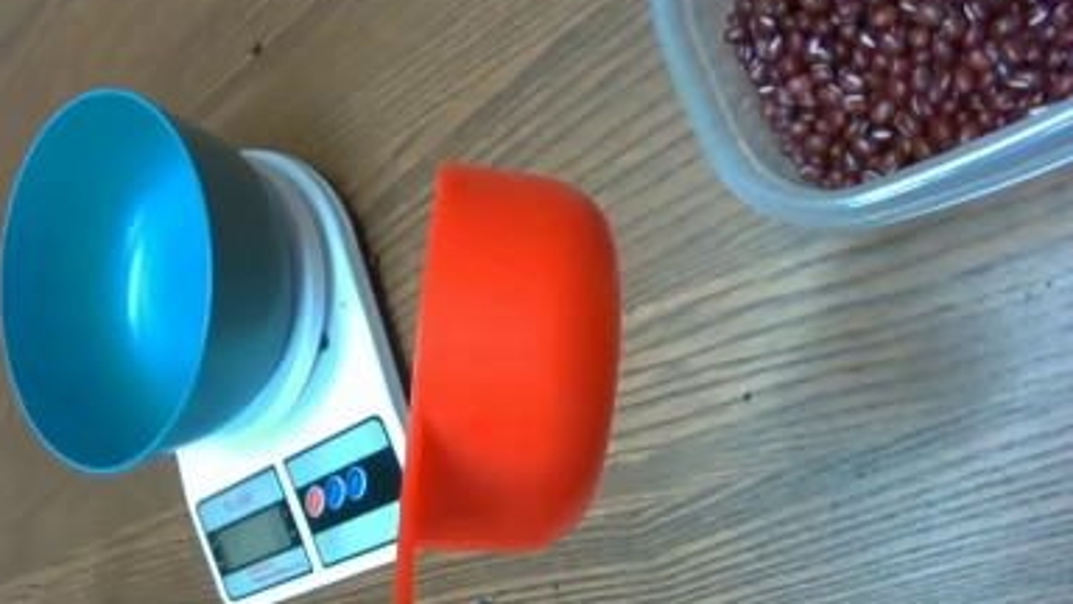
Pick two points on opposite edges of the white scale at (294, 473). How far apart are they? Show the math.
Actual size ~ 21.1 cm
Opposite edges: (273, 603), (318, 175)
Apparent size = sqrt((318 - 273)**2 + (603 - 175)**2) = 430 px
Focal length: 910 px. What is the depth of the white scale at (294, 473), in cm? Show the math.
Depth = focal length * actual size / apparent size = 910 * 21.1 / 430 = 44.7 cm
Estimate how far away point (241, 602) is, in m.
0.469
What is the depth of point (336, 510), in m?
0.422
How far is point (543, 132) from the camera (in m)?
0.376
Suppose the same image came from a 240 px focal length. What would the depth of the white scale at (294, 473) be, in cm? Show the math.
Depth = focal length * actual size / apparent size = 240 * 21.1 / 430 = 11.8 cm
